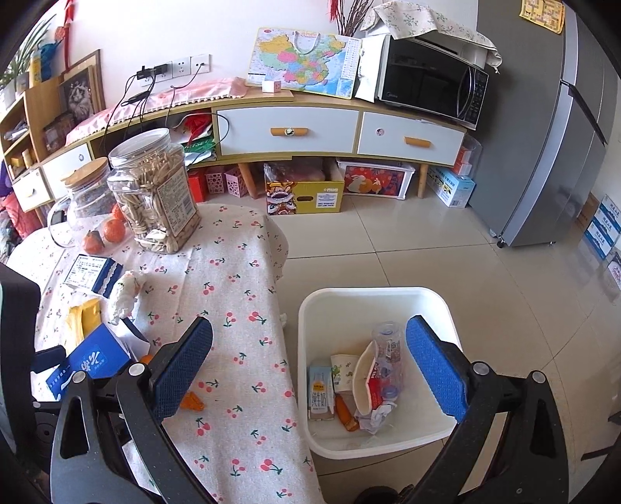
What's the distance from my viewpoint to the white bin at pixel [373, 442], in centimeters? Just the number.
35.3
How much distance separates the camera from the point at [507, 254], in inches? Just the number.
31.9
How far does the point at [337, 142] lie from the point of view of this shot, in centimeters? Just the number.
76.9
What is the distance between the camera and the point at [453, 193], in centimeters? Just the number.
96.9
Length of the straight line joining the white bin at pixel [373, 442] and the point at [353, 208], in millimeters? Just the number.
794
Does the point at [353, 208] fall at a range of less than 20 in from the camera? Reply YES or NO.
NO.
